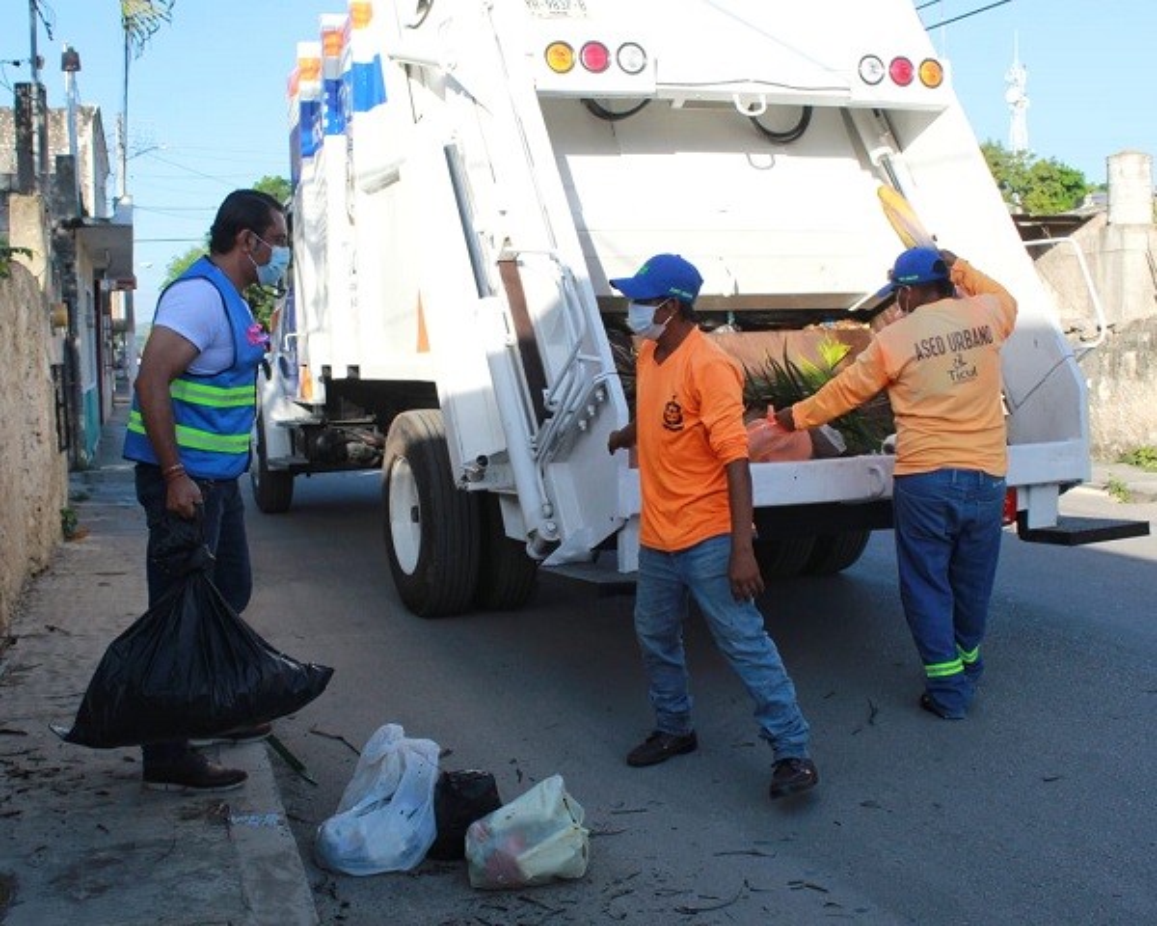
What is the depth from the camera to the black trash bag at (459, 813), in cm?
399.8
